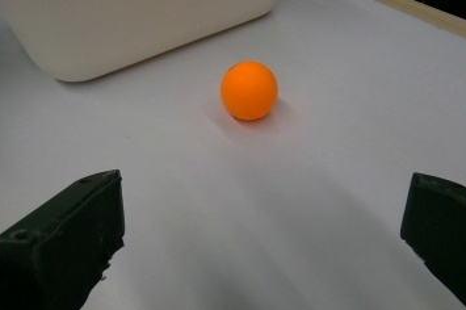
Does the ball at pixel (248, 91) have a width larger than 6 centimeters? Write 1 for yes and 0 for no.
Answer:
0
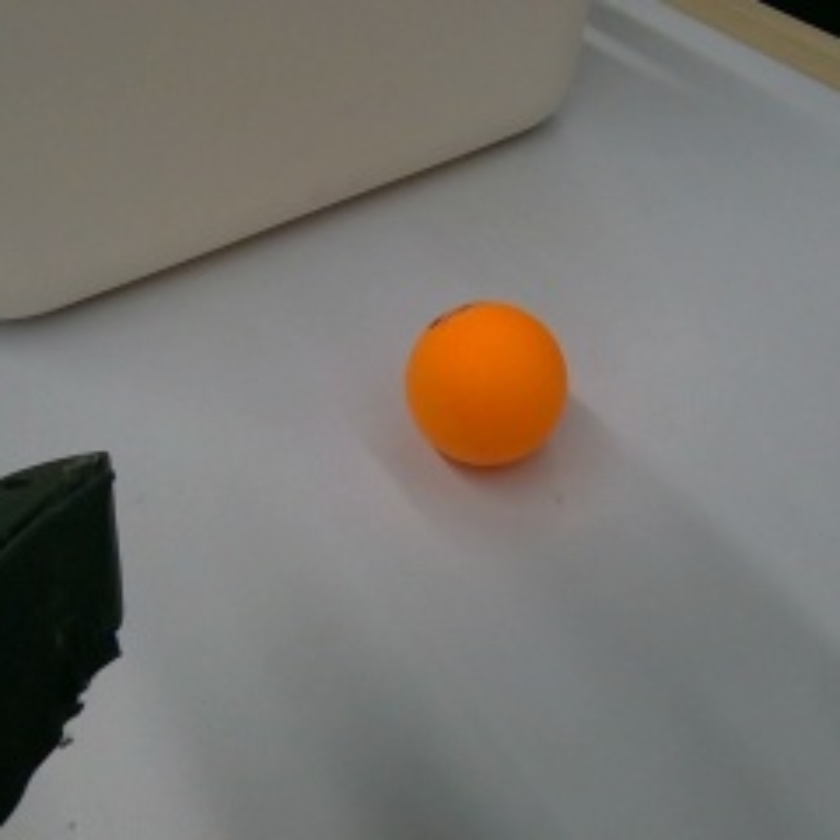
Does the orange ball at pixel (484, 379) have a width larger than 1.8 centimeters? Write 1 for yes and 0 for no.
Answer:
1
